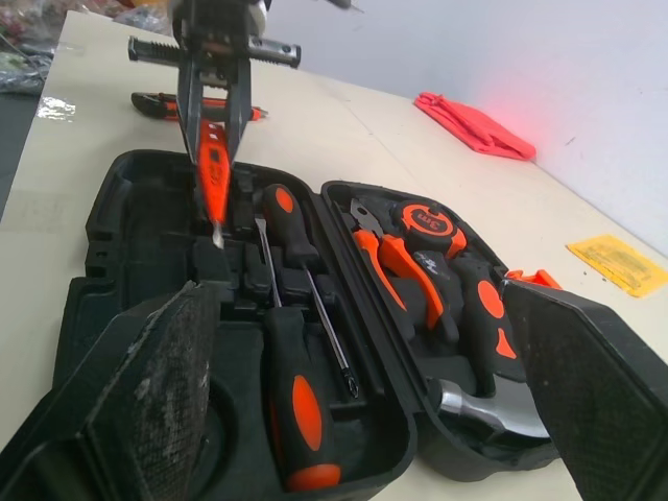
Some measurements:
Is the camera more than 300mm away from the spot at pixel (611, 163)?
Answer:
yes
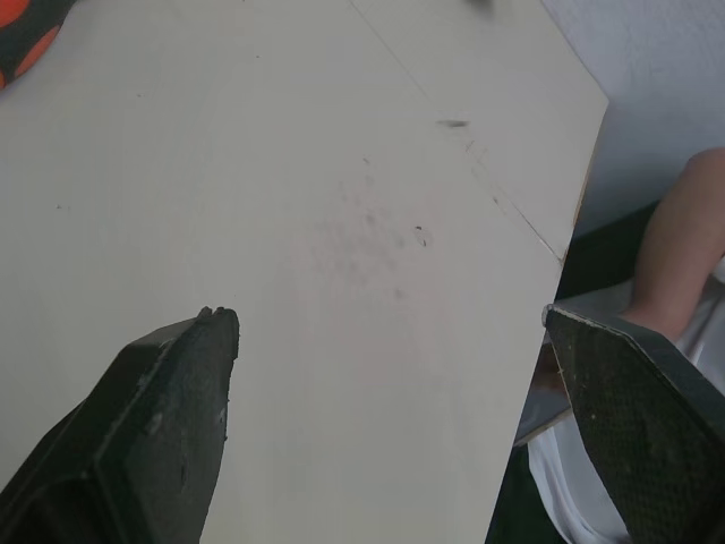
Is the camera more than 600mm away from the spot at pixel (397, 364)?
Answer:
no
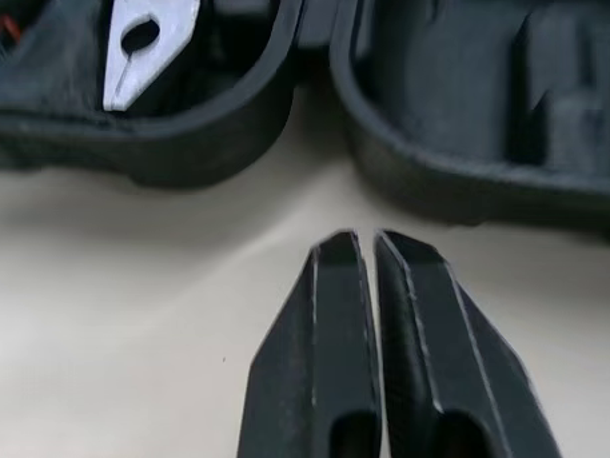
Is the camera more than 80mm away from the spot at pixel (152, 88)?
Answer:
yes
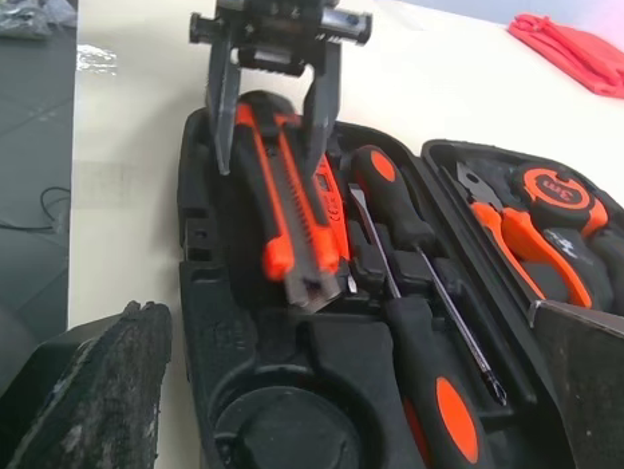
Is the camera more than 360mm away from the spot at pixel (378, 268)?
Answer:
no
